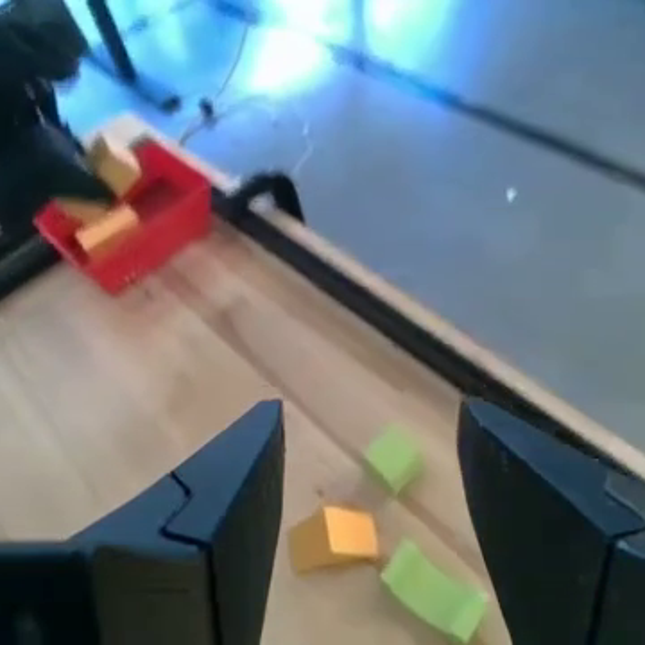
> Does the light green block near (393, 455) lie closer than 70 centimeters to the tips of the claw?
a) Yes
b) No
a)
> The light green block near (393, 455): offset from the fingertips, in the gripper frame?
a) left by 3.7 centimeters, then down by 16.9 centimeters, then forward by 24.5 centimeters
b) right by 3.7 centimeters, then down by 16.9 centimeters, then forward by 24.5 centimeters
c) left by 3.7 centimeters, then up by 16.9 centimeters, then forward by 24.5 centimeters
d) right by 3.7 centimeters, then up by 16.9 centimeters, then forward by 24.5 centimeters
b)
